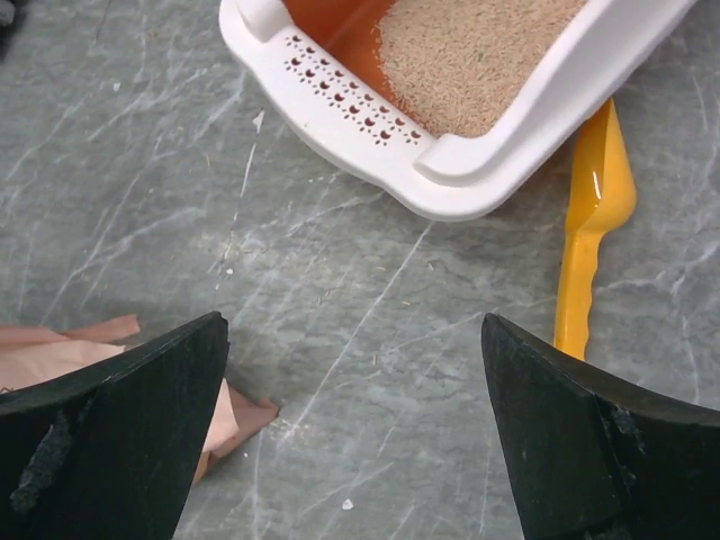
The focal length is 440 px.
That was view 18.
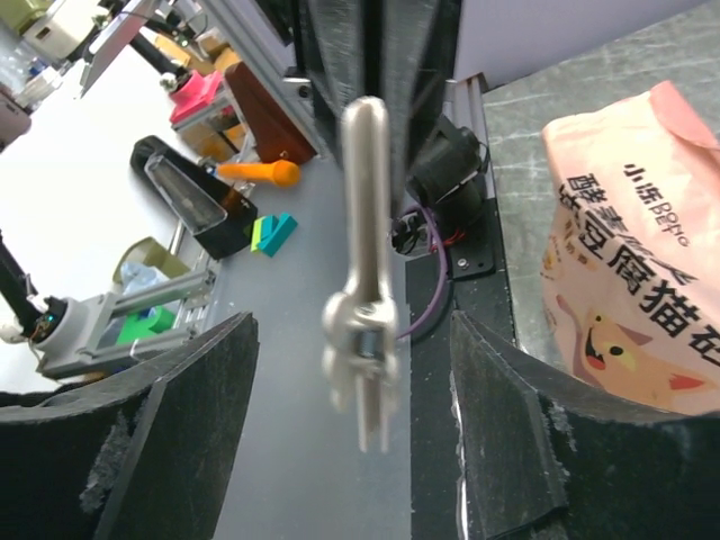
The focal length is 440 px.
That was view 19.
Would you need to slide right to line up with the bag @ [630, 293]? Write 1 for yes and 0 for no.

1

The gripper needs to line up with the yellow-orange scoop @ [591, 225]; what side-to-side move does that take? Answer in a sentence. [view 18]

The lateral offset of the yellow-orange scoop @ [591, 225] from the gripper fingertips is 18.8 cm right.

